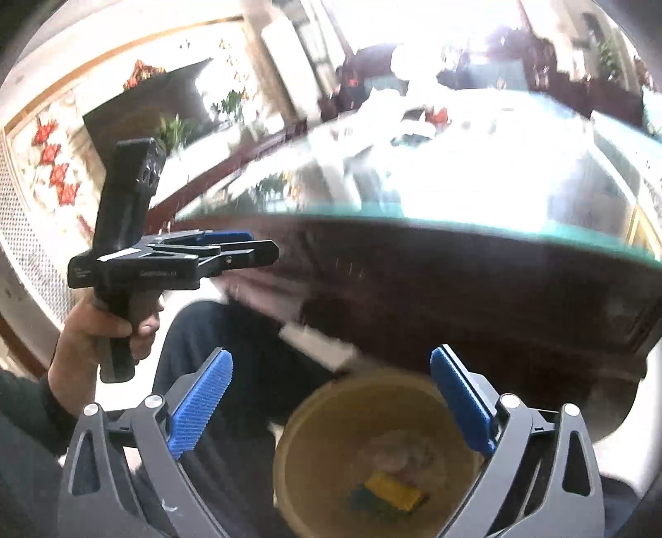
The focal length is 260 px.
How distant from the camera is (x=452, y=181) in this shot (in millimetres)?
207

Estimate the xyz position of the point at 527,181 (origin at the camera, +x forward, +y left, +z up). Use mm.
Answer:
(168, -182, 89)

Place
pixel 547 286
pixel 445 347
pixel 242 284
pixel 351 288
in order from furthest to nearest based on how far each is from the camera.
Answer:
pixel 242 284, pixel 351 288, pixel 547 286, pixel 445 347

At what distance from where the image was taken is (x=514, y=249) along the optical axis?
0.497 feet

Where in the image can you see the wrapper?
(393, 491)

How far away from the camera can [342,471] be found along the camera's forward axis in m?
0.402

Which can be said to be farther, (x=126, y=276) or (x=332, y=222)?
(x=332, y=222)

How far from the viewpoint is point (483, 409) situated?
6.5 cm

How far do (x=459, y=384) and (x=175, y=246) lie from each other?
7.32 inches

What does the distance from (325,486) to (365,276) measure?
0.376 meters

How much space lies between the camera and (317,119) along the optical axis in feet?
7.411

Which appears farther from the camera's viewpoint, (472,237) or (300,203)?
(300,203)

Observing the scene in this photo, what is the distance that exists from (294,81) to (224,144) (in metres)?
1.051

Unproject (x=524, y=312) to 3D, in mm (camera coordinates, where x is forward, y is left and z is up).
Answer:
(186, -184, -32)

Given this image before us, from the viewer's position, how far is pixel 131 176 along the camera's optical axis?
122mm

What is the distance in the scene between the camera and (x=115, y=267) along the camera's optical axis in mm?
119

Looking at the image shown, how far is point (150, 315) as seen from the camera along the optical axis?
0.175 metres

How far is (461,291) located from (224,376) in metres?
0.217
